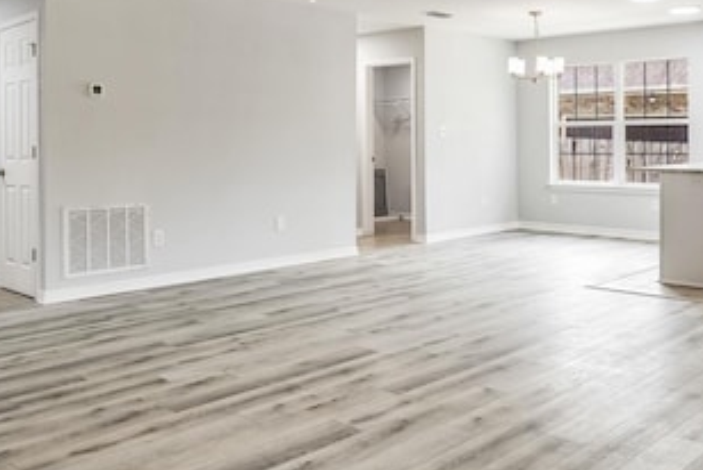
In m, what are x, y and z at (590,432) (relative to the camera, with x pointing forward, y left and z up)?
(3.06, -0.96, -0.78)

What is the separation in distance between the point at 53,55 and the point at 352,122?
9.89 ft

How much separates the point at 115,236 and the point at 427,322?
103 inches

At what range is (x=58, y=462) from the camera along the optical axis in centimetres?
299

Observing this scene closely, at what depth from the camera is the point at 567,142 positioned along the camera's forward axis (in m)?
9.58

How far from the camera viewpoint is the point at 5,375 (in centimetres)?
408

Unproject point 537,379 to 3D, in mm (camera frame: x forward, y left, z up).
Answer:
(3725, -910, -696)

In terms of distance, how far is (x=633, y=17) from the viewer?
25.8 ft

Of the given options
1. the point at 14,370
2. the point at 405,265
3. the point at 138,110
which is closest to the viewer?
the point at 14,370

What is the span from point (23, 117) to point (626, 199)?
6.54m

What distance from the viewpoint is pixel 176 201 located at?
21.0 feet

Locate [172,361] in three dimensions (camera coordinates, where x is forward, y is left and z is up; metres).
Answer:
(4.23, 0.94, -0.66)

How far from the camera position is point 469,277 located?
652 centimetres

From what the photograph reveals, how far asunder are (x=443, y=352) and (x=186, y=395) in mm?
1401

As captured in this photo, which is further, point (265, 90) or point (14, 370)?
point (265, 90)

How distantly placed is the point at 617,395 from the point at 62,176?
4.18 metres

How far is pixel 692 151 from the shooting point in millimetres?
8340

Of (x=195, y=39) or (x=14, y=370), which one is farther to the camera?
(x=195, y=39)

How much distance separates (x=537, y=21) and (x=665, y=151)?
2213 mm

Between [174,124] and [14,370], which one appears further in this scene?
[174,124]

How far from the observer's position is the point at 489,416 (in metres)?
3.28

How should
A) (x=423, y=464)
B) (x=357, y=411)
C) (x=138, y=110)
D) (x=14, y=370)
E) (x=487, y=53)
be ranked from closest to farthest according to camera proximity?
(x=423, y=464) → (x=357, y=411) → (x=14, y=370) → (x=138, y=110) → (x=487, y=53)

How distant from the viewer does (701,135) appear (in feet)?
27.1
